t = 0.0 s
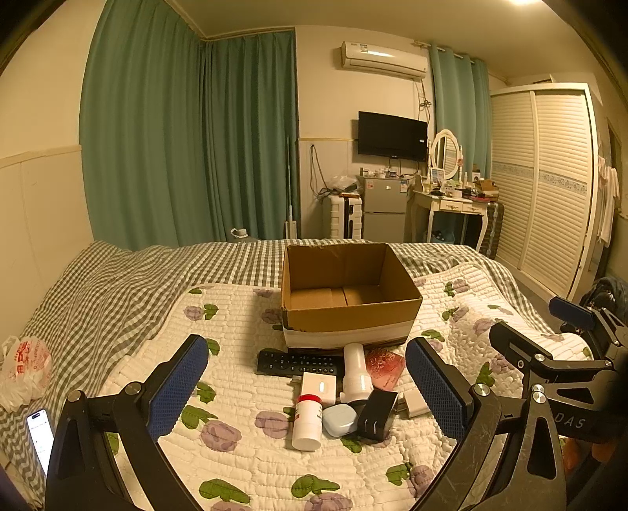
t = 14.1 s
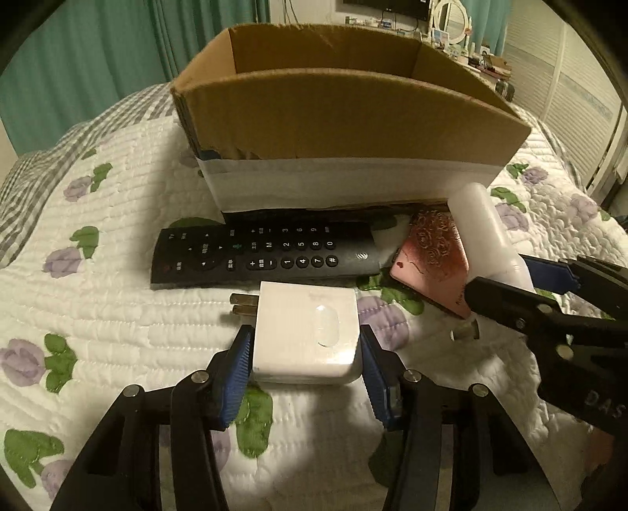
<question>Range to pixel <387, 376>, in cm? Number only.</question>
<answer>8</answer>
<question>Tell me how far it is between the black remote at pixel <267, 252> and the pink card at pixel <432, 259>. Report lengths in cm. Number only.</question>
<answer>11</answer>
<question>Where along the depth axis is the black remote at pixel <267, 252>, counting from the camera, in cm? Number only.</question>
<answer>15</answer>
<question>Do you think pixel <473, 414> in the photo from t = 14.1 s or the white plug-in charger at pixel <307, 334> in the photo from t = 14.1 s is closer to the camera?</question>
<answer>pixel <473, 414> in the photo from t = 14.1 s</answer>
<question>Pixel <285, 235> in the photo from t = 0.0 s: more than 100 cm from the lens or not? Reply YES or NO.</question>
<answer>YES</answer>
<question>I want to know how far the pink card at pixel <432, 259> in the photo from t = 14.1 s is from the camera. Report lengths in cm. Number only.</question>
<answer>15</answer>
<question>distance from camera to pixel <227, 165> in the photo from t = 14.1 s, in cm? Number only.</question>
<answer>11</answer>
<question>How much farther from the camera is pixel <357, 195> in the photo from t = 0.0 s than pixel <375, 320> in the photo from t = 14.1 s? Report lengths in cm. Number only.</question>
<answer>176</answer>
